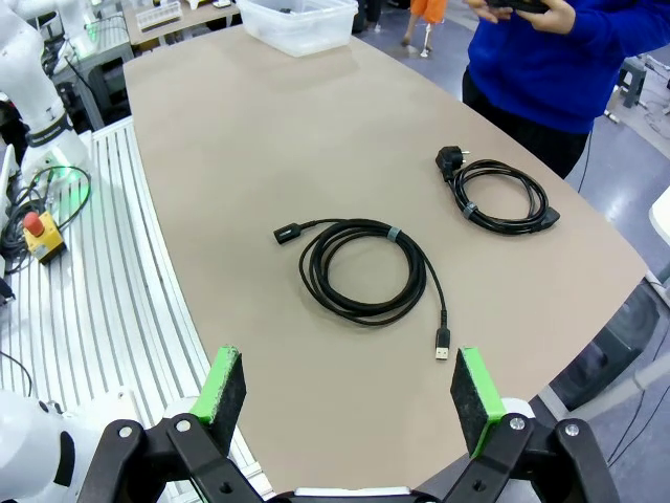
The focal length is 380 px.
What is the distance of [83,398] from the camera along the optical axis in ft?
1.58

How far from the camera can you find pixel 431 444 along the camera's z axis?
329mm

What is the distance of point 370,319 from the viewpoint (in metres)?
0.41

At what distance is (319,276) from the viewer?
0.43 metres

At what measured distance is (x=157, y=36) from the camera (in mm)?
1472

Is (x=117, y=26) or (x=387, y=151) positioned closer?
(x=387, y=151)

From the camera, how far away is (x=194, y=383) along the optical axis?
1.681 ft

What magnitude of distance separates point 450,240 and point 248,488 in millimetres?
447

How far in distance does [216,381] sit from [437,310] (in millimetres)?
342

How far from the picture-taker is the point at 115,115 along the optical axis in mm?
2070

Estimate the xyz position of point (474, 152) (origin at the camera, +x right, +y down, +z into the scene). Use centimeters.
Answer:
(22.8, -17.8, 59.0)

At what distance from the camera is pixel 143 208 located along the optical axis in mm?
726

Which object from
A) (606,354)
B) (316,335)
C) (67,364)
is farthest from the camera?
(606,354)

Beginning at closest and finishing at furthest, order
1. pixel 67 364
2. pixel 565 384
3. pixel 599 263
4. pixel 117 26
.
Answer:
pixel 599 263 → pixel 67 364 → pixel 565 384 → pixel 117 26

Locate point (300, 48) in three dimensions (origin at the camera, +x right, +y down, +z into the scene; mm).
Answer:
(-85, -486, 786)

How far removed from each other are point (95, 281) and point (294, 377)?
1.586ft

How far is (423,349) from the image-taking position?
389 millimetres

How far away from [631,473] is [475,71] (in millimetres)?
1463

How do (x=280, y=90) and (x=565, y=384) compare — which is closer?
(x=280, y=90)

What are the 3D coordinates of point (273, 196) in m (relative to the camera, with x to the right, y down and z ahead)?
(-0.090, -0.088, 0.526)

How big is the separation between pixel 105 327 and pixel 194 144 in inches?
13.86

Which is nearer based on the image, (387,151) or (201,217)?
(201,217)

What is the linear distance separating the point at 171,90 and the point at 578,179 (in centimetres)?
216.6
